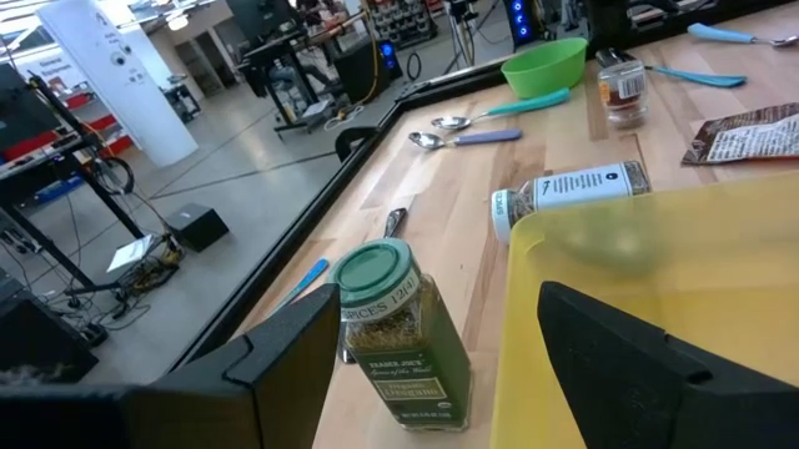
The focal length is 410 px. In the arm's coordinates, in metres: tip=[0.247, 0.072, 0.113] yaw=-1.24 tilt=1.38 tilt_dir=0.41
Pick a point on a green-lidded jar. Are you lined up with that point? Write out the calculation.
Green-lidded jar: pixel (403, 343)
Where the gripper would land, going straight down: below the image
Offset right in the image ≈ -0.037 m
Offset up in the image ≈ 0.052 m
Image right, in the arm's axes = (cos(yaw), sin(yaw)) = (cos(-1.24), sin(-1.24)) = (0.325, -0.946)
Image up, in the arm's axes = (-sin(yaw), cos(yaw)) = (0.946, 0.325)
Move = offset right · image right + offset up · image up = -0.037 · (0.325, -0.946) + 0.052 · (0.946, 0.325) = (0.037, 0.052) m
Goal = tip + move = (0.247, 0.072) + (0.037, 0.052) = (0.284, 0.124) m
Distance to move = √(0.037² + 0.052²) = 0.064 m
Lined up (within 0.02 m)? 0.064 ≥ 0.02, so no
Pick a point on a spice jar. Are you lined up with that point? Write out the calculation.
Spice jar: pixel (622, 79)
Where the gripper would land, going straight down: below the image
Offset right in the image ≈ 0.184 m
Offset up in the image ≈ 0.325 m
Image right, in the arm's axes = (cos(yaw), sin(yaw)) = (cos(-1.24), sin(-1.24)) = (0.325, -0.946)
Image up, in the arm's axes = (-sin(yaw), cos(yaw)) = (0.946, 0.325)
Move = offset right · image right + offset up · image up = 0.184 · (0.325, -0.946) + 0.325 · (0.946, 0.325) = (0.367, -0.068) m
Goal = tip + move = (0.247, 0.072) + (0.367, -0.068) = (0.614, 0.004) m
Distance to move = √(0.367² + (-0.068)²) = 0.373 m
Lined up (within 0.02 m)? 0.373 ≥ 0.02, so no
